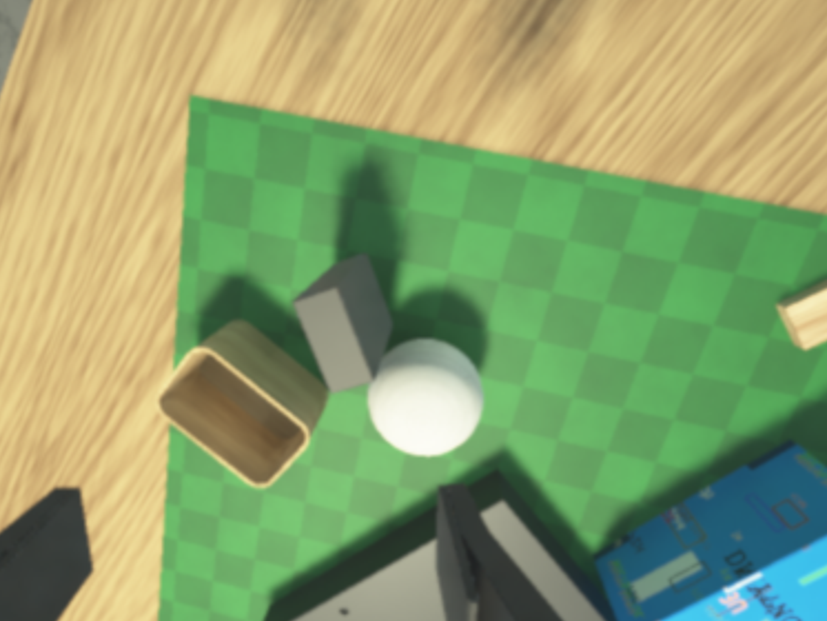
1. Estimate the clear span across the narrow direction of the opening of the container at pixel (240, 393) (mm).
approx. 52 mm
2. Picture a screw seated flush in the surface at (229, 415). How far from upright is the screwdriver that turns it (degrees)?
approx. 89 deg
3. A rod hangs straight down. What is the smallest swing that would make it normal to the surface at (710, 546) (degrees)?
approx. 90 deg
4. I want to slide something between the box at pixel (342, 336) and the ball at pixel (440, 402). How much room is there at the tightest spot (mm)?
approx. 7 mm
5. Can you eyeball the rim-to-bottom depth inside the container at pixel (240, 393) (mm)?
approx. 53 mm
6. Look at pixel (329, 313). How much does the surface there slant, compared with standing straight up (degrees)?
approx. 90 deg
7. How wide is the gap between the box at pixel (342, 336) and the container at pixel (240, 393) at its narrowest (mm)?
approx. 45 mm
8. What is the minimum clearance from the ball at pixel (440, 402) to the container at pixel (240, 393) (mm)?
approx. 34 mm
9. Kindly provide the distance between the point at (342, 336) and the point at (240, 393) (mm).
approx. 148 mm
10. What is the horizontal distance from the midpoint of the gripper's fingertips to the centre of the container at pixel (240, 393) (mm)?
approx. 95 mm
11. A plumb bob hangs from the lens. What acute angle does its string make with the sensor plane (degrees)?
approx. 74 deg
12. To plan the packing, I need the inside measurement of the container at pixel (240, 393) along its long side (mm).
approx. 82 mm
